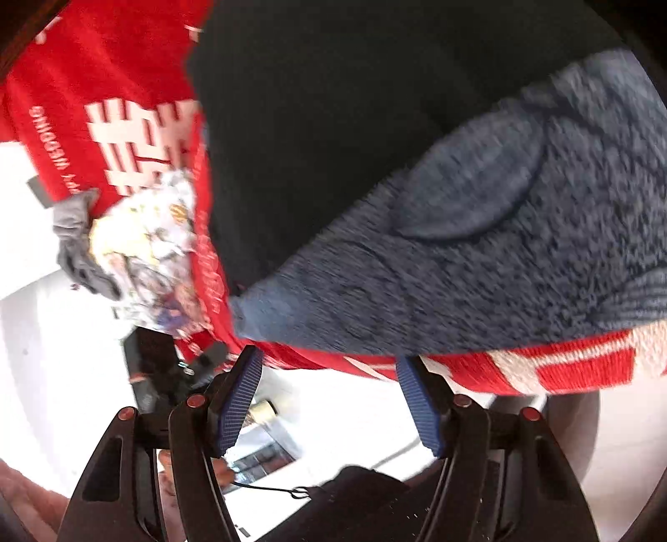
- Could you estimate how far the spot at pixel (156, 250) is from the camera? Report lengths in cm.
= 57.3
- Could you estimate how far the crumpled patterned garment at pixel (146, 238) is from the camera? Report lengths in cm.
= 54.9
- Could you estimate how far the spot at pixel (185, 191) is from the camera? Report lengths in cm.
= 51.7
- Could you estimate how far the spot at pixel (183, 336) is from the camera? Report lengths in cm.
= 82.7
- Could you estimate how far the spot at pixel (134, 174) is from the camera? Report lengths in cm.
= 45.5
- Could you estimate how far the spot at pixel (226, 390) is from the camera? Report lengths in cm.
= 8.0
